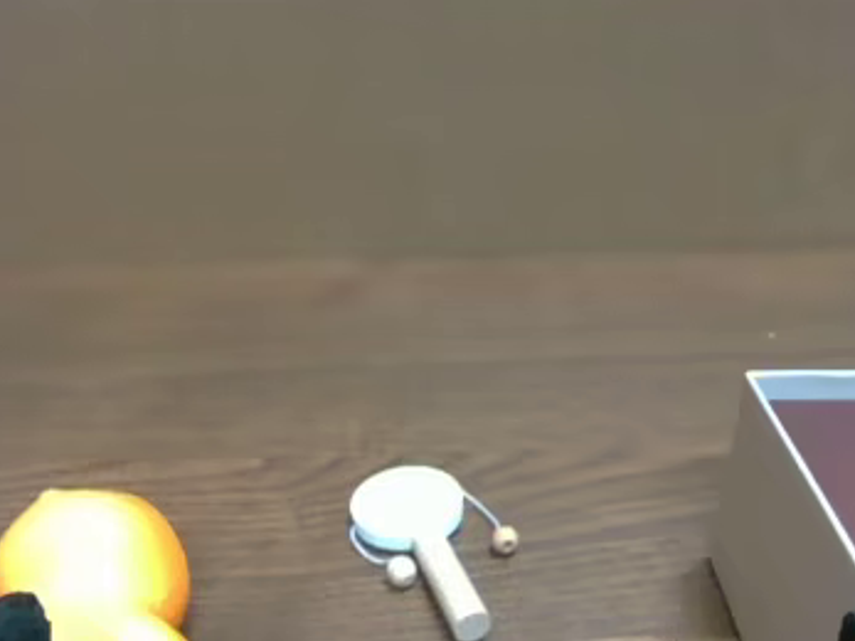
Input: from the fingertips to the wooden handle, what's the x, y, z offset in millimetres? axes are x right, y down, z forward.
Output: [1, 54, 209]
